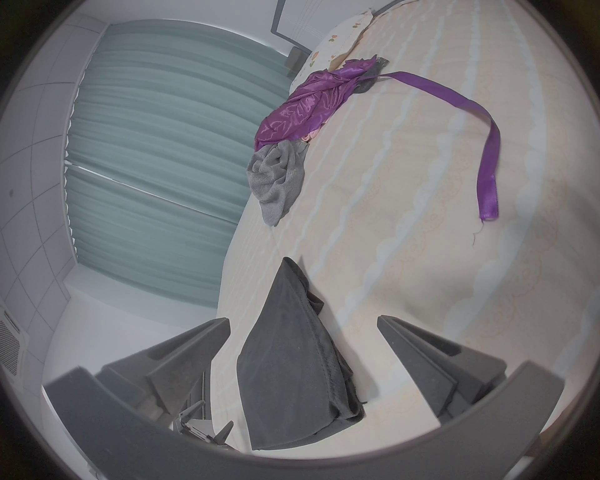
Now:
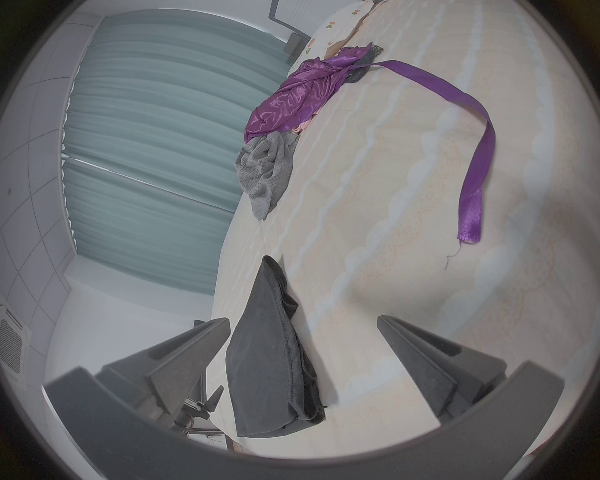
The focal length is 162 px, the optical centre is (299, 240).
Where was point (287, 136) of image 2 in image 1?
[297, 144]
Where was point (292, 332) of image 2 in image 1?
[322, 329]
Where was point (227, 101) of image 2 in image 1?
[231, 114]
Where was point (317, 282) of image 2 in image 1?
[345, 277]
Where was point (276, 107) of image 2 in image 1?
[286, 117]
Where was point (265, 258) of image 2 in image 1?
[285, 259]
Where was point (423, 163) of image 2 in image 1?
[440, 160]
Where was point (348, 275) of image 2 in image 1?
[380, 265]
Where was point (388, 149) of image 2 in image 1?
[406, 150]
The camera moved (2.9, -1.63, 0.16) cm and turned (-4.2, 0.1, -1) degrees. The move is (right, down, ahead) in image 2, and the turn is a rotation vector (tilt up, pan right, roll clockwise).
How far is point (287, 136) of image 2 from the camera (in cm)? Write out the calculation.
Match in image 1: (297, 144)
Lens distortion: too large to triangulate
Depth by eye ≈ 37.2 cm
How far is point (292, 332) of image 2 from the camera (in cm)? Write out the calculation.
Match in image 1: (322, 329)
Lens distortion: too large to triangulate
Depth by eye ≈ 15.3 cm
